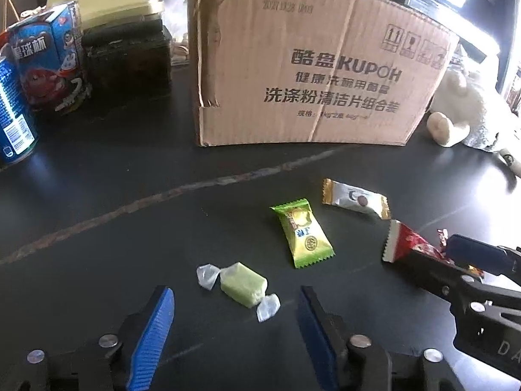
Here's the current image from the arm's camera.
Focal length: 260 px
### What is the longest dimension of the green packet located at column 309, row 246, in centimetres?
4.5 cm

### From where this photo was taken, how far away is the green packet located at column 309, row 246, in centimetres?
16.5 cm

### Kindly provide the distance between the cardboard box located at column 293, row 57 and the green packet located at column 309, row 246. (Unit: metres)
0.131 m

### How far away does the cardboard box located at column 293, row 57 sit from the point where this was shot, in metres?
0.153 m

